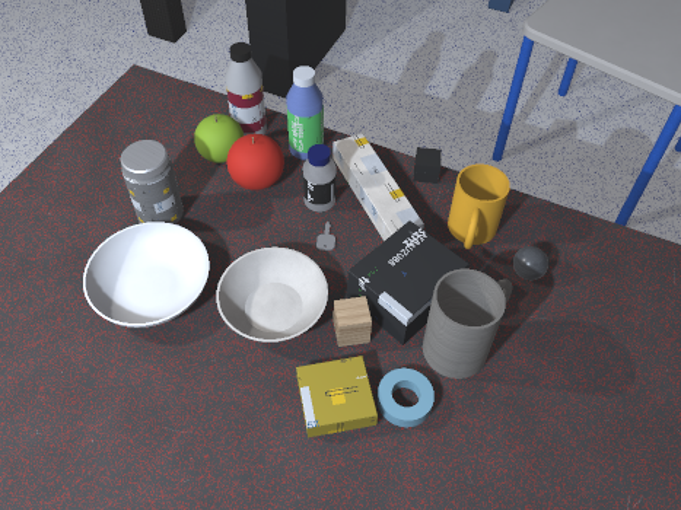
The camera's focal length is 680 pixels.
Q1. Given the point at column 600, row 195 and the bottle near column 305, row 112, return the one farther from the camera. Format: JSON
A1. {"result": "point at column 600, row 195"}

Q2. Given the point at column 471, row 311 and the point at column 446, row 15, return the one farther from the camera. Format: JSON
A2. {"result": "point at column 446, row 15"}

Q3. Given the point at column 333, row 120 and the point at column 247, row 115, return the one farther from the camera. Format: JSON
A3. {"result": "point at column 333, row 120"}

Q4. Compute the norm of the vector from the bottle near column 305, row 112 to the bowl near column 271, row 295. In millimeters, please. Format: JSON
A4. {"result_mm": 261}

Q5. What depth would a depth sensor at the camera report for the bowl near column 271, row 295? In millimeters, please. Format: JSON
A5. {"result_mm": 868}

Q6. How far does the camera sit from the box near column 374, row 185? In millimeters, please. Format: JSON
A6. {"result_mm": 936}

Q7. Say the depth of the point at column 121, row 190. In millimeters, please. Format: JSON
A7. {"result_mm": 974}

Q8. Give the depth of the point at column 368, row 213 relative to the camera. In millimeters, please. Format: JSON
A8. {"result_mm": 949}

